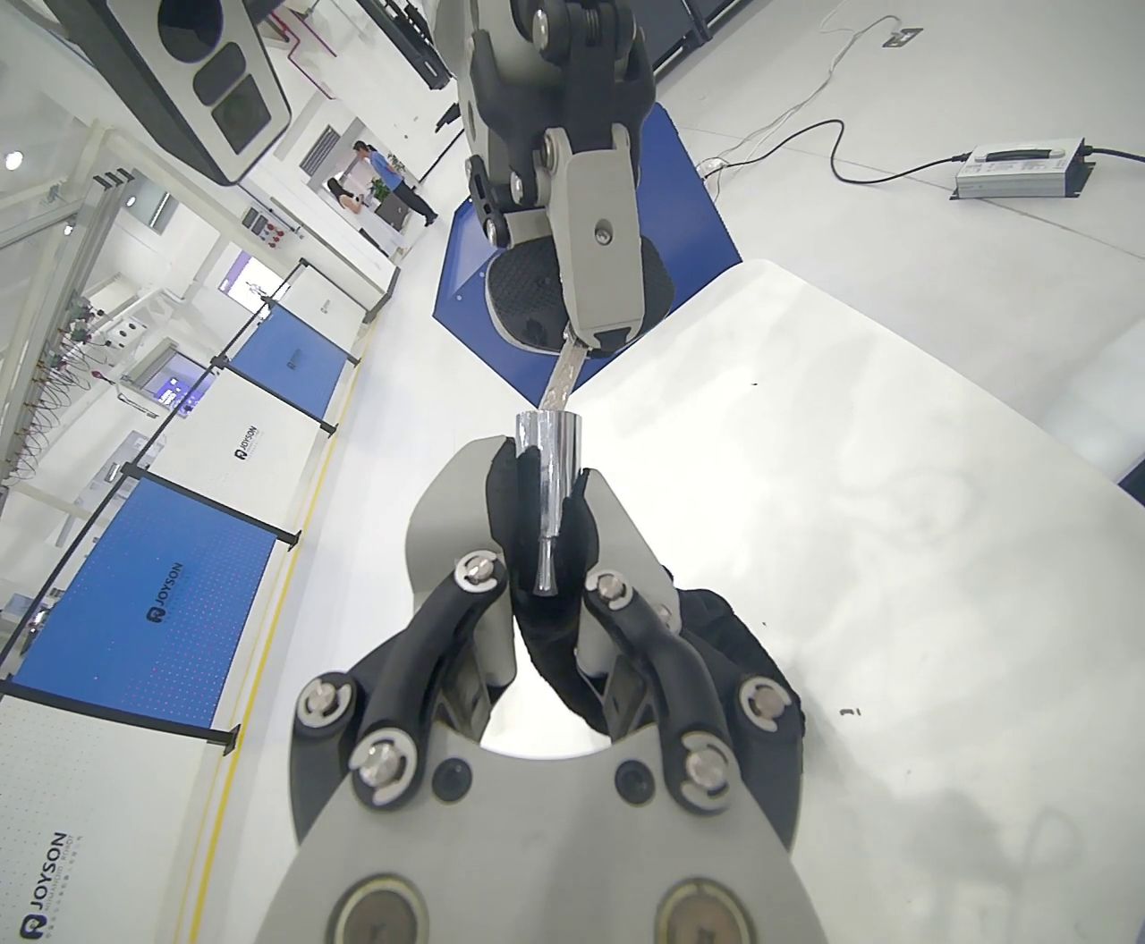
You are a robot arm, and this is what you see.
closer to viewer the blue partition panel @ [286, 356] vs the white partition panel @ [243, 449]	The white partition panel.
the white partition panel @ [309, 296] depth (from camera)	5326 millimetres.
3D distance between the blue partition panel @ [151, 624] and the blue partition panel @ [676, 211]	3205 millimetres.
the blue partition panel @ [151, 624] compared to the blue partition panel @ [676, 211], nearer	The blue partition panel @ [676, 211].
